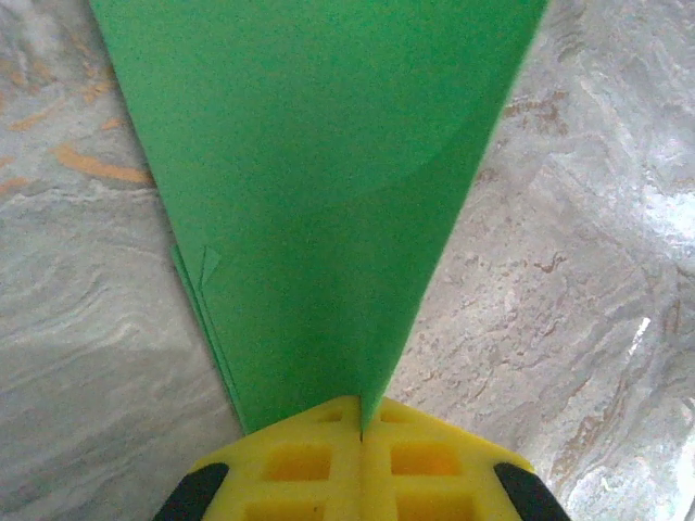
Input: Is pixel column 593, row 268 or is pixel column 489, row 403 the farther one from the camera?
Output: pixel column 593, row 268
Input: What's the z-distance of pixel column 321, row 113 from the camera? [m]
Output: 0.10
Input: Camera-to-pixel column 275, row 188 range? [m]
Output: 0.09
